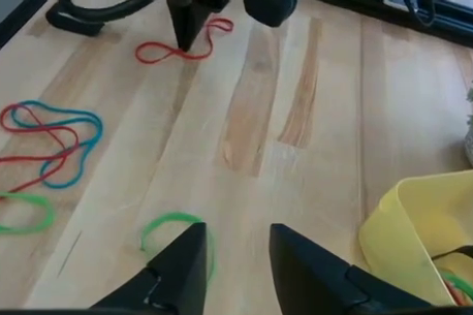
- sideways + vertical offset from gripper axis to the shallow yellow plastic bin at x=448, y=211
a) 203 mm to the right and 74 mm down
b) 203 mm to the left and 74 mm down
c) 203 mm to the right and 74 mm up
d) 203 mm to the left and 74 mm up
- a
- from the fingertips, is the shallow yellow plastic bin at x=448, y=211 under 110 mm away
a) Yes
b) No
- b
